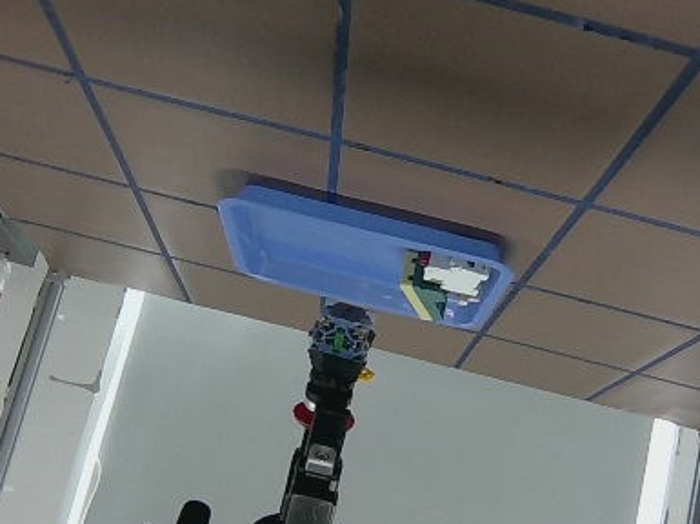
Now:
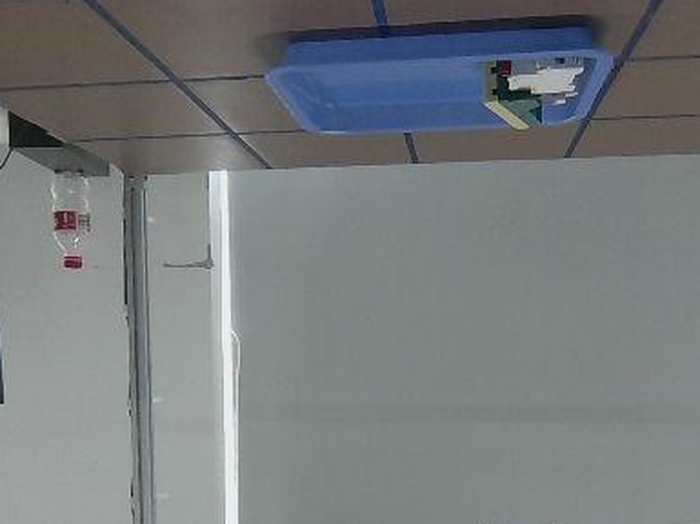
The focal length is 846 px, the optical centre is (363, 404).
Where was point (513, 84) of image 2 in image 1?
[428, 274]
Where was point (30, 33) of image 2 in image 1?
[20, 102]
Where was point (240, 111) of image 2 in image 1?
[182, 235]
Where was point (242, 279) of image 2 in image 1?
[124, 411]
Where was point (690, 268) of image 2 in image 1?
[541, 510]
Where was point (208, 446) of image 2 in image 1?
out of view
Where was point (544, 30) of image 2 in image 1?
[463, 236]
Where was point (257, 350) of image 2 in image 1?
[117, 483]
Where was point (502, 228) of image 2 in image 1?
[383, 430]
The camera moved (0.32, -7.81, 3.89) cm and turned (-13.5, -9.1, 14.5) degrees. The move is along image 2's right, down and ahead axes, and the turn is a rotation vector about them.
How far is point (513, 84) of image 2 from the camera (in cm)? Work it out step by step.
In image 1: (428, 274)
Lens distortion: small
With the camera's turn undone = (428, 274) rotated by (13.5, 9.1, -14.5) degrees = (509, 23)
Parallax in y = 23 - 84 = -61 px
Pixels from centre = 23 - 404 = -381 px
Depth = (focal length · move down - pixels from centre · move ahead) / parallax = (846 · (-7.81) - (-381) · 3.89) / (-61) = (-6607.26 - (-1482.09)) / (-61) = -5125.17 / (-61) = 84.0 cm
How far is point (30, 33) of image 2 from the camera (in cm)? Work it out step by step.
In image 1: (20, 102)
Lens distortion: small
With the camera's turn undone = (20, 102) rotated by (13.5, 9.1, -14.5) degrees = (49, -31)
Parallax in y = -31 - 33 = -64 px
Pixels from centre = -31 - 404 = -435 px
Depth = (focal length · move down - pixels from centre · move ahead) / parallax = (846 · (-7.81) - (-435) · 3.89) / (-64) = (-6607.26 - (-1692.15)) / (-64) = -4915.11 / (-64) = 76.8 cm
